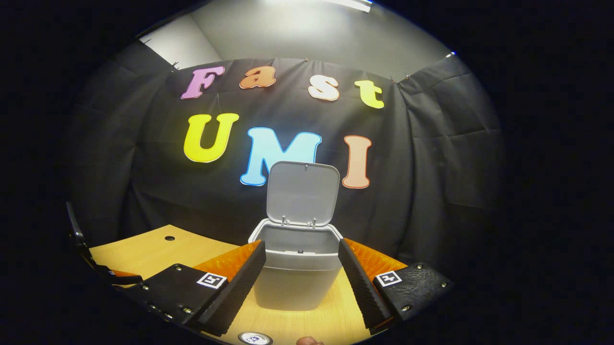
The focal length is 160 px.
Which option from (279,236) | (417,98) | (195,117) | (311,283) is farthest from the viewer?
(417,98)

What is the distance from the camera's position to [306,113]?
2.327 feet

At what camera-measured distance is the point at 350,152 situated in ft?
2.382

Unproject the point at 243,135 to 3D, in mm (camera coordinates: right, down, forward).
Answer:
(-281, -220, 655)

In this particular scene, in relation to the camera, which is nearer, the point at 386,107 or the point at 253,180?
the point at 253,180

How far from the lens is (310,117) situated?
0.710 m

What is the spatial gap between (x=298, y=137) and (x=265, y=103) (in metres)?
0.277

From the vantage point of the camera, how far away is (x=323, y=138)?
0.709 m

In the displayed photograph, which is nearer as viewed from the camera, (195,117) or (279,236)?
(279,236)

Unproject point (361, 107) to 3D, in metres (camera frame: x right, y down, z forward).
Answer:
(0.345, -0.463, 0.769)

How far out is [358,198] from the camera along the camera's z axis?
0.736 metres

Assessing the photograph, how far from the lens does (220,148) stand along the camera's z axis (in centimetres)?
63.1

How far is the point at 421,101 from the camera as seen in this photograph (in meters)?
0.677

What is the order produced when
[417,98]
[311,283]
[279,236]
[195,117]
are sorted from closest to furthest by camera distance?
[311,283] < [279,236] < [195,117] < [417,98]

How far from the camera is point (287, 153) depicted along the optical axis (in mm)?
667

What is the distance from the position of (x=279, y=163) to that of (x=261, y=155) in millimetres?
297

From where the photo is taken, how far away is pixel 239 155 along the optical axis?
647mm

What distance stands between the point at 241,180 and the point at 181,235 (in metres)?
0.471

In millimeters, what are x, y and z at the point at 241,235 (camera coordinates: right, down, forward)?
(-296, 322, 634)

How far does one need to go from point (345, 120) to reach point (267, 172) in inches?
19.65

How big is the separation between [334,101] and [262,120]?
1.357ft

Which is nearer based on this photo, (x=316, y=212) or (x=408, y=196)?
(x=316, y=212)

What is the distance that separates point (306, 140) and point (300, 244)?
504 mm
